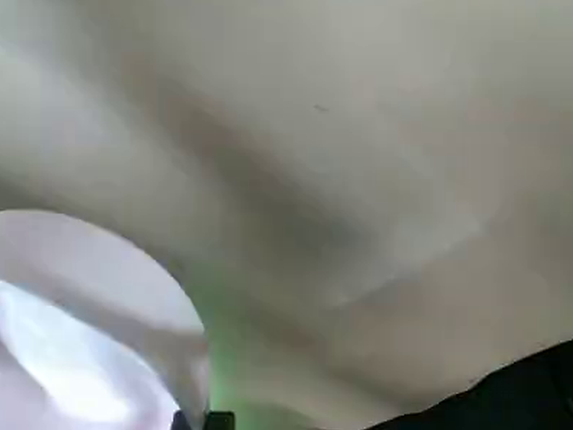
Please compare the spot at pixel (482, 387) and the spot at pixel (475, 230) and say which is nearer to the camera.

spot at pixel (475, 230)

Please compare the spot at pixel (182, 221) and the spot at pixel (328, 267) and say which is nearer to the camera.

spot at pixel (182, 221)

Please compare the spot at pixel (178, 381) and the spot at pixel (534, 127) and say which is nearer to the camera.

spot at pixel (178, 381)

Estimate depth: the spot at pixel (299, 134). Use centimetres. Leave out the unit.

42.5

